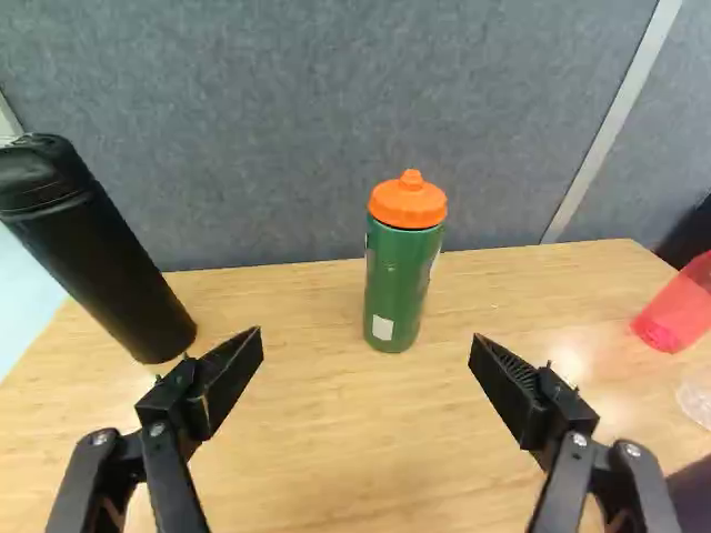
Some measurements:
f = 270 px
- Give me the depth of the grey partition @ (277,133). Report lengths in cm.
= 36.3
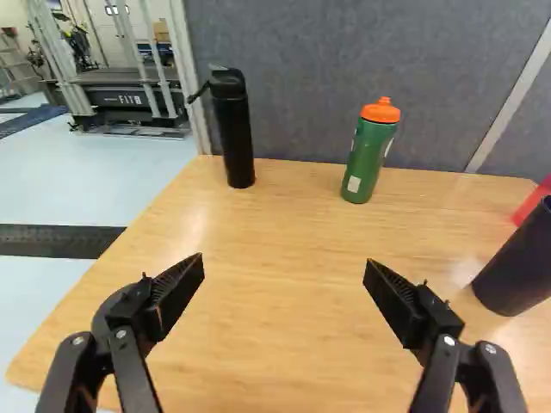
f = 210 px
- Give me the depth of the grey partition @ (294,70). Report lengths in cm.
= 50.0
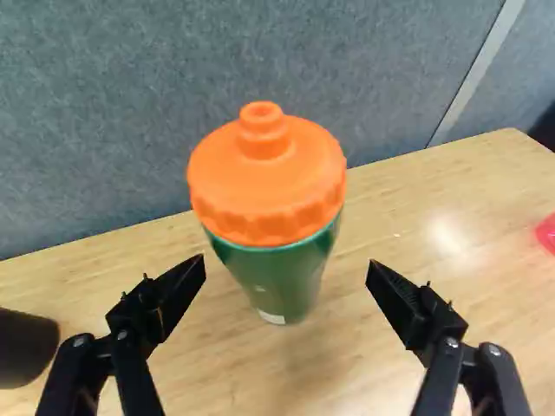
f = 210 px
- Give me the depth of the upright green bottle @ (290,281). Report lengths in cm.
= 11.1
